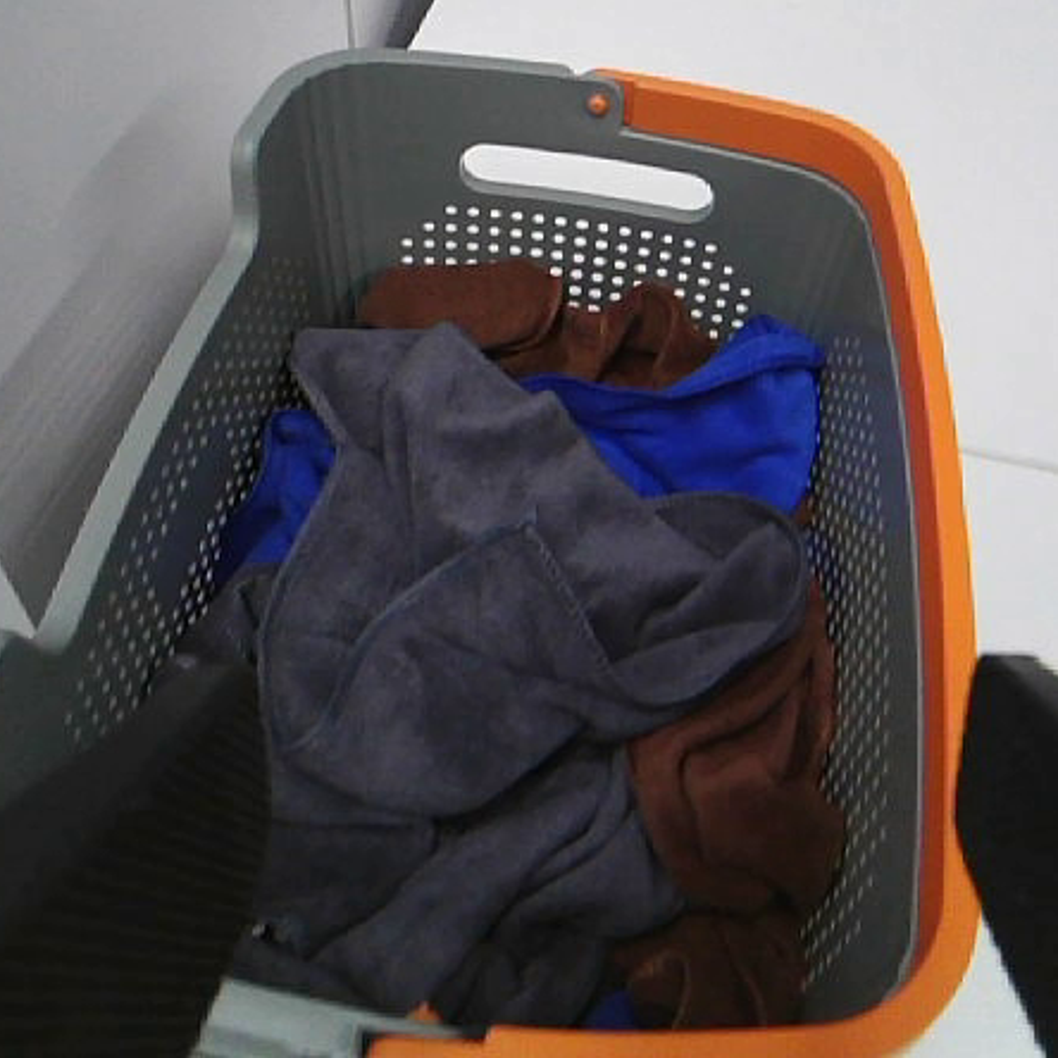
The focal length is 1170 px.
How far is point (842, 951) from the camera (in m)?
0.37
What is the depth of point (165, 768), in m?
0.10
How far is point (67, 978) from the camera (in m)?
0.08
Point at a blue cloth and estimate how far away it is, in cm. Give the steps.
Pixel: (735, 427)
Endpoints: (524, 387), (816, 417)
Apparent size = √((816 − 524)² + (417 − 387)²) = 294 px
Actual size ≈ 13.5 cm
Distance from the camera = focal length × actual size ÷ apparent size = 1170 × 13.5 ÷ 294 = 53.7 cm
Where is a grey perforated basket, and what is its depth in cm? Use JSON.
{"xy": [353, 187], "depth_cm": 52.8}
